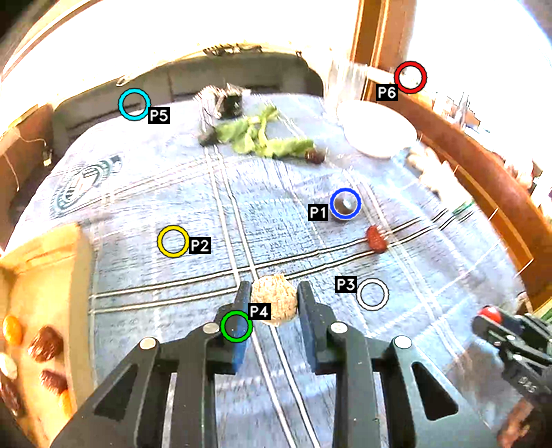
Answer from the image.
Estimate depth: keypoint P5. 844 millimetres
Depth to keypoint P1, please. 212 millimetres
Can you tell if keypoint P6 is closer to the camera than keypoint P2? No
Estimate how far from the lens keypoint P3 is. 165 millimetres
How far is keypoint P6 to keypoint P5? 1510 millimetres
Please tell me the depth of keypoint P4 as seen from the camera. 75 millimetres
